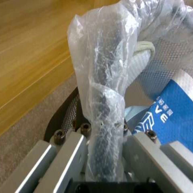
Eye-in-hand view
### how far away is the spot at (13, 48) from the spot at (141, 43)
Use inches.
14.6 in.

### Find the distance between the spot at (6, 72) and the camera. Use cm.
32.4 cm.

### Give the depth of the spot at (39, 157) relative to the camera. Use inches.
3.0 in.

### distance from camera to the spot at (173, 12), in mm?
139 mm.

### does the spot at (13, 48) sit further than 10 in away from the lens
Yes.

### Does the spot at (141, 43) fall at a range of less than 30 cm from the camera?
Yes.

